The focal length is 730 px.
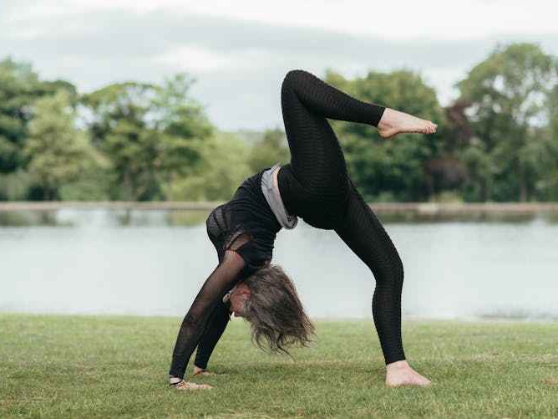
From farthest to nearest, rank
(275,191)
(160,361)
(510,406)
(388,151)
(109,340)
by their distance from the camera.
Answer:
1. (388,151)
2. (109,340)
3. (160,361)
4. (275,191)
5. (510,406)

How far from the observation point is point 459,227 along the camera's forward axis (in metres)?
34.4

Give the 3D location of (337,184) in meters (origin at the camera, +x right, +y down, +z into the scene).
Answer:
(0.31, -0.13, 3.85)

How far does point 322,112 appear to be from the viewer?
3.80 meters

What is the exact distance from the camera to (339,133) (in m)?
56.9

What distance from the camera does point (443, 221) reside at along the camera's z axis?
3978 cm

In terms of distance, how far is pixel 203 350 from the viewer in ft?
14.8

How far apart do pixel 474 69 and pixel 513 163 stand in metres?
8.31

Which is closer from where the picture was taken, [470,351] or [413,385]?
[413,385]

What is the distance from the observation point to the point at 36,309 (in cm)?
1288

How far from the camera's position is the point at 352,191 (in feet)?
13.4

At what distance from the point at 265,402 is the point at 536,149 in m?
54.3

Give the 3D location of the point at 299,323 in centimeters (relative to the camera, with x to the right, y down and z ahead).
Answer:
(11, 63, 407)

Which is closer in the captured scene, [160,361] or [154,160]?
[160,361]

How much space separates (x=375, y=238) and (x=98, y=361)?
2.30 meters

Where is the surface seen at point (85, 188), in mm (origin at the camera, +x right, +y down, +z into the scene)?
(-16048, -1734, 60852)

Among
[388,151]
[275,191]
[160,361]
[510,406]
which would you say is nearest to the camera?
[510,406]

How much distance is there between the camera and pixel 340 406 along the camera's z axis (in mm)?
3435

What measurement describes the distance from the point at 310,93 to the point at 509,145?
5668 centimetres

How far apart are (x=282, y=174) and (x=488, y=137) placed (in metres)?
58.5

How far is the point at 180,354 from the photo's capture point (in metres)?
4.00

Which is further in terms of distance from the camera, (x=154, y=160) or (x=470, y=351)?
(x=154, y=160)

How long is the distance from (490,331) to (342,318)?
3089 mm
